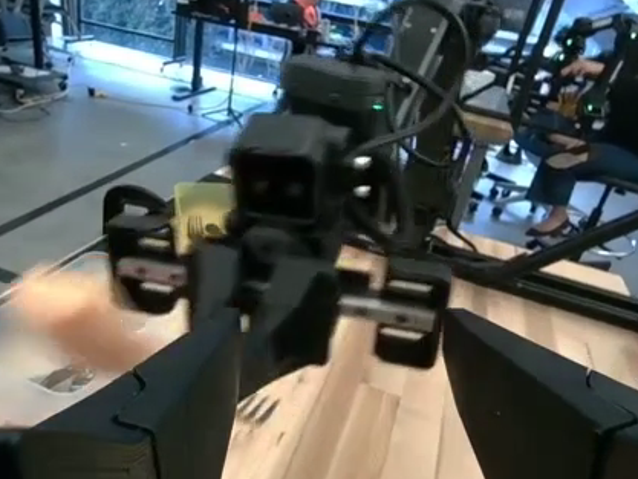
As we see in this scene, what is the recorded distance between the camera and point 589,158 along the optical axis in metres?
2.24

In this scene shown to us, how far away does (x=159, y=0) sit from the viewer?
4.58m

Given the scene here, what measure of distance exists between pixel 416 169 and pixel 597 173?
6.441ft

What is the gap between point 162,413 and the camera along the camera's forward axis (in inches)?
2.41

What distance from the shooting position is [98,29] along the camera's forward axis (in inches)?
190.46

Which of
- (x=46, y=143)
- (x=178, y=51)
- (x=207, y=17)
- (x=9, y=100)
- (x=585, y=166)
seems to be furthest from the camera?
(x=178, y=51)

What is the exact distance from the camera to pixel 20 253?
6.466ft

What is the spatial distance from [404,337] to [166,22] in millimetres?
5108

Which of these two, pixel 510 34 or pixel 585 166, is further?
pixel 510 34

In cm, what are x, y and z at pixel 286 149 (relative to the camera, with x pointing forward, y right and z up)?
(22.4, -1.5, 4.1)

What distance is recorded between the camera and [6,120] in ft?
10.50

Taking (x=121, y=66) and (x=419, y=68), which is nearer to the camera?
(x=419, y=68)

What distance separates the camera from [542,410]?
0.235ft

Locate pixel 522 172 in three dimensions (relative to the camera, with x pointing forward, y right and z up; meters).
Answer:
(3.628, 1.459, 0.483)

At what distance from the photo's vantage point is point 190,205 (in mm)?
736

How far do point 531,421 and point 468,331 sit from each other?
0.02m

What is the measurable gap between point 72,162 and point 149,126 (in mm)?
865

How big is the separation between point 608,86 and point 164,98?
10.722ft

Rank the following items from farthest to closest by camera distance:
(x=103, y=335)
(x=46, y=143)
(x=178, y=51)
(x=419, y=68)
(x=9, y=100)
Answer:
(x=178, y=51)
(x=9, y=100)
(x=46, y=143)
(x=419, y=68)
(x=103, y=335)

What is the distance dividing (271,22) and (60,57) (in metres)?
2.19

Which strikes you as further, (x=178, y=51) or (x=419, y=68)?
(x=178, y=51)

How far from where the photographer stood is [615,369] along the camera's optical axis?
62.8 cm

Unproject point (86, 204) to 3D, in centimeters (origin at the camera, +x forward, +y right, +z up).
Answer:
(241.7, -116.2, 17.5)
